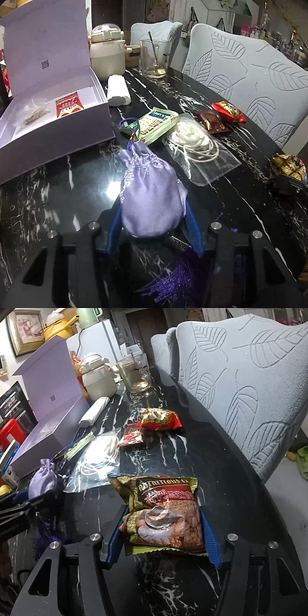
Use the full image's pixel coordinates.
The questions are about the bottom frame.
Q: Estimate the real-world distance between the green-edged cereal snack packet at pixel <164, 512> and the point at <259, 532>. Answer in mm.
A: Around 91 millimetres, point to point.
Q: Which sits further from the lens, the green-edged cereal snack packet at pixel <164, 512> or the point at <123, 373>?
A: The point at <123, 373> is deeper.
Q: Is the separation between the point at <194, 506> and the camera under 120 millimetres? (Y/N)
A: Y
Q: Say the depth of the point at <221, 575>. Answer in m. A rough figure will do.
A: 0.08 metres.
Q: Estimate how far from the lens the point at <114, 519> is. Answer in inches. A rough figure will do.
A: I'd say 4 inches.
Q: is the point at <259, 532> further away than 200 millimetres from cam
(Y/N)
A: N
